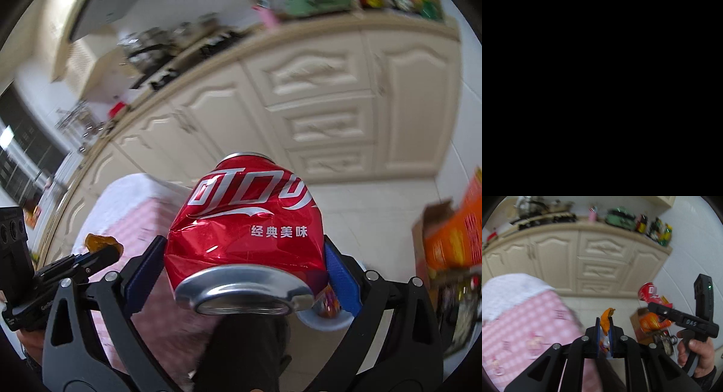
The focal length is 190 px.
which nearer the dented can at (x=247, y=229) vs the surface at (x=304, y=78):
the dented can at (x=247, y=229)
the surface at (x=164, y=217) to the dented can at (x=247, y=229) straight line:
21.9 cm
depth reading for the surface at (x=290, y=61):
47.1 cm
lens-to-surface at (x=191, y=72) distance:
59.0 cm
